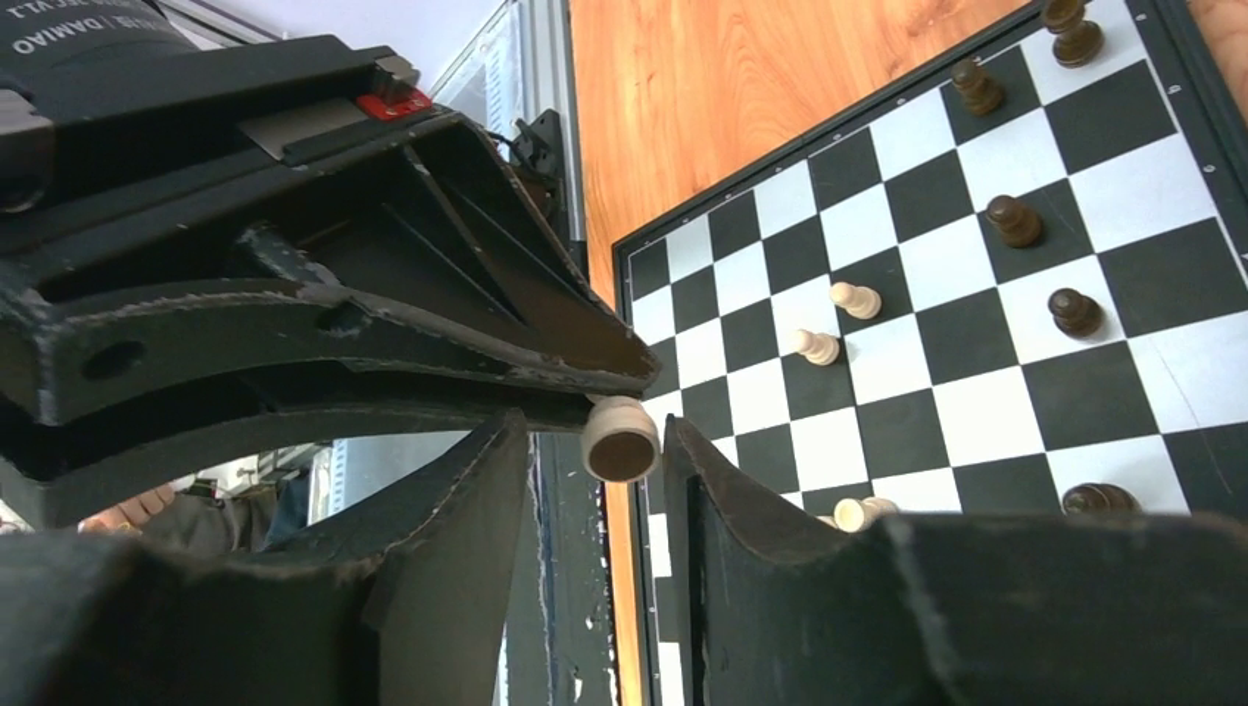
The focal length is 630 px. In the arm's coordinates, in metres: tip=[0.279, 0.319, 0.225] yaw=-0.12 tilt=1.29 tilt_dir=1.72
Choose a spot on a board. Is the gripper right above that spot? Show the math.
Board: pixel (973, 412)
Where the gripper would land: (592, 425)
Error right in the picture ≈ 0.034 m
Error up in the picture ≈ 0.025 m
Picture right, in the arm's axes = (cos(yaw), sin(yaw)) = (cos(-0.12), sin(-0.12)) = (0.993, -0.120)
Picture up, in the arm's axes = (-sin(yaw), cos(yaw)) = (0.120, 0.993)
Move = error right × picture right + error up × picture up = 0.034 × (0.993, -0.120) + 0.025 × (0.120, 0.993) = (0.037, 0.021) m
Target = tip + move = (0.279, 0.319) + (0.037, 0.021) = (0.316, 0.340) m
Length of the move = √(0.037² + 0.021²) = 0.043 m
Lined up (within 0.02 m)? 0.043 ≥ 0.02, so no
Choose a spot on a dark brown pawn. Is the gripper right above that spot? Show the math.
Dark brown pawn: pixel (980, 91)
Where the gripper would land: (592, 425)
Error right in the picture ≈ 0.064 m
Error up in the picture ≈ 0.163 m
Picture right, in the arm's axes = (cos(yaw), sin(yaw)) = (cos(-0.12), sin(-0.12)) = (0.993, -0.120)
Picture up, in the arm's axes = (-sin(yaw), cos(yaw)) = (0.120, 0.993)
Move = error right × picture right + error up × picture up = 0.064 × (0.993, -0.120) + 0.163 × (0.120, 0.993) = (0.083, 0.154) m
Target = tip + move = (0.279, 0.319) + (0.083, 0.154) = (0.362, 0.473) m
Length of the move = √(0.083² + 0.154²) = 0.175 m
Lined up (within 0.02 m)? 0.175 ≥ 0.02, so no
